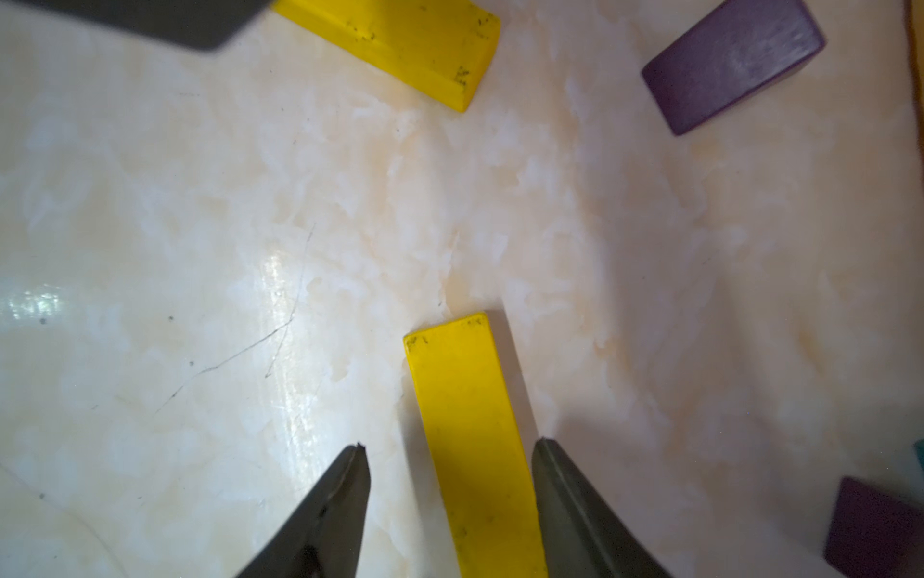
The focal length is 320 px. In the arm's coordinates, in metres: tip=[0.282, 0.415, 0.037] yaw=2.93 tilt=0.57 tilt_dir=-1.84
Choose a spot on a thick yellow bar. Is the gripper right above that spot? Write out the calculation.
Thick yellow bar: pixel (467, 412)
Spot straight below the gripper: (451, 449)
Error right in the picture: about 0.006 m
Error up in the picture: about 0.011 m
Picture right, in the arm's axes = (cos(yaw), sin(yaw)) = (cos(2.93), sin(2.93)) = (-0.978, 0.210)
Picture up, in the arm's axes = (-sin(yaw), cos(yaw)) = (-0.210, -0.978)
Move = error right * picture right + error up * picture up = 0.006 * (-0.978, 0.210) + 0.011 * (-0.210, -0.978) = (-0.008, -0.009) m
New position = tip + move = (0.282, 0.415) + (-0.008, -0.009) = (0.274, 0.406) m
Length of the move = sqrt((-0.008)^2 + (-0.009)^2) = 0.012 m
Lined up (within 0.02 m)? 0.012 < 0.02, so yes
